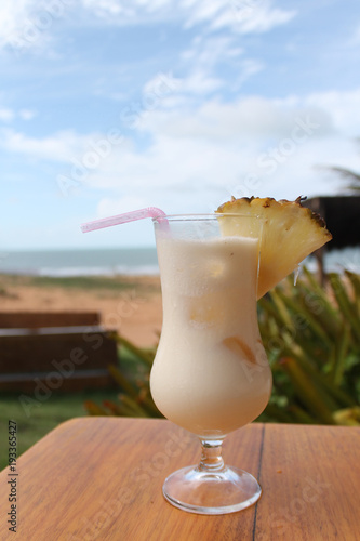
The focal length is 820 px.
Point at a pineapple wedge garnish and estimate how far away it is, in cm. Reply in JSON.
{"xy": [278, 235], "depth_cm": 54.3}
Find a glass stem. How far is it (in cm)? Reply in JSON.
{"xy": [211, 456], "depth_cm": 55.3}
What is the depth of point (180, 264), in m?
0.55
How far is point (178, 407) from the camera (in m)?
0.54
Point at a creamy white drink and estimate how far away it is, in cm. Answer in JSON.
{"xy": [209, 335], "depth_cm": 54.8}
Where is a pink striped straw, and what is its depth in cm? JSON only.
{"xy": [122, 219], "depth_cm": 54.7}
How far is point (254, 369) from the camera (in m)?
0.55
